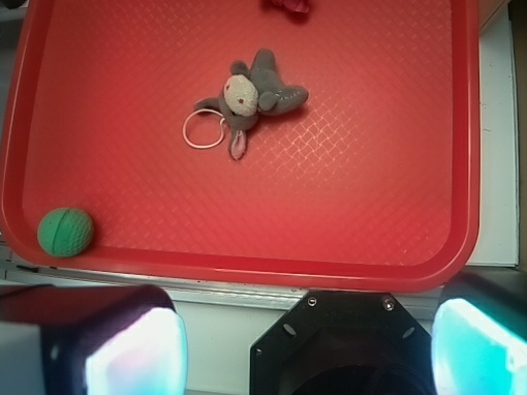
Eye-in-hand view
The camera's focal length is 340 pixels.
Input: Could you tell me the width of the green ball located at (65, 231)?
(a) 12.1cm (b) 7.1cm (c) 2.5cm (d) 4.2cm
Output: (d)
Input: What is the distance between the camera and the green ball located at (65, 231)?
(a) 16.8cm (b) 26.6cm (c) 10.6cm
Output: (b)
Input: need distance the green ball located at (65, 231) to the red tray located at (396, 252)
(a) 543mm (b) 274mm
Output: (b)
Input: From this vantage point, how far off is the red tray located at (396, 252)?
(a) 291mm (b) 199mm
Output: (a)
